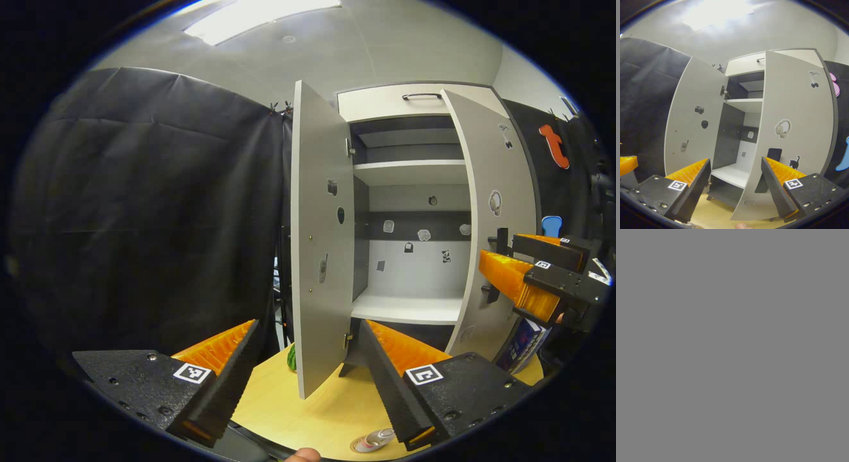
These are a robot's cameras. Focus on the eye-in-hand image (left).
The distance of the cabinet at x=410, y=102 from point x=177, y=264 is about 33.1 inches.
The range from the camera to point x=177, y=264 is 20.9 inches.
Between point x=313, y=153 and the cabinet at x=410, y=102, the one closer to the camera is point x=313, y=153.
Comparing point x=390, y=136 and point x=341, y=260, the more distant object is point x=390, y=136.
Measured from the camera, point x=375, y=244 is 29.0 inches away.
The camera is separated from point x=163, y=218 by 19.6 inches.
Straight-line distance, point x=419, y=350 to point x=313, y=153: 13.4 inches.
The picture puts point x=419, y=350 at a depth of 3.3 inches.
